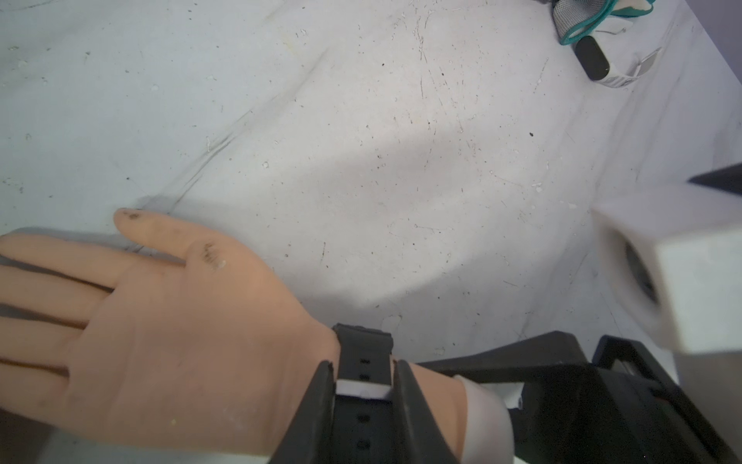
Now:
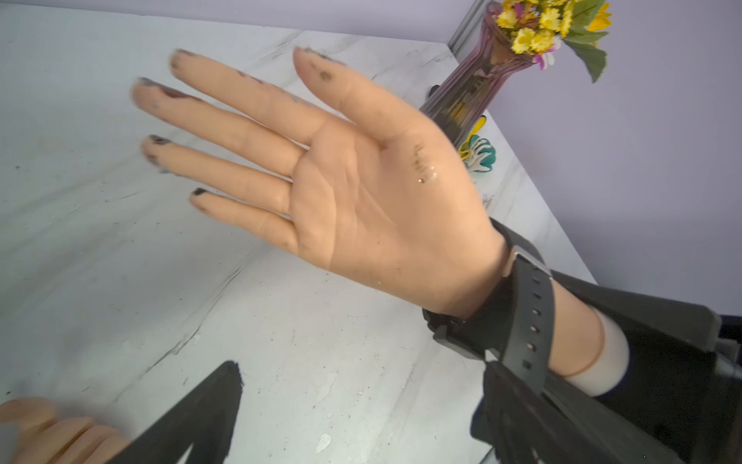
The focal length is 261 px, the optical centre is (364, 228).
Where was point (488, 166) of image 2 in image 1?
[648, 2]
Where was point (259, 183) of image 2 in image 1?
moved
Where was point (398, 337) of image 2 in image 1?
[502, 267]
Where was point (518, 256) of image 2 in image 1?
moved
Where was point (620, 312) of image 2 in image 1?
moved
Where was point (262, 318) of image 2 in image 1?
[269, 219]
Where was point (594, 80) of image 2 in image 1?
out of view
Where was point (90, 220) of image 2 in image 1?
out of view
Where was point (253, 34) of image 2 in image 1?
out of view
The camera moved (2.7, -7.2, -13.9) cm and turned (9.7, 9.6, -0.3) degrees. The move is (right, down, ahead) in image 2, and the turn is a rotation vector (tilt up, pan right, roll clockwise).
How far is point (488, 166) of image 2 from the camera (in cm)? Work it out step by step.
In image 1: (648, 2)
Lens distortion: small, but non-square pixels can throw off triangulation
Depth by eye ~ 54.1 cm
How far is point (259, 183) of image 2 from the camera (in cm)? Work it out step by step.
In image 1: it moved, so can't triangulate
Depth by eye ~ 12.4 cm
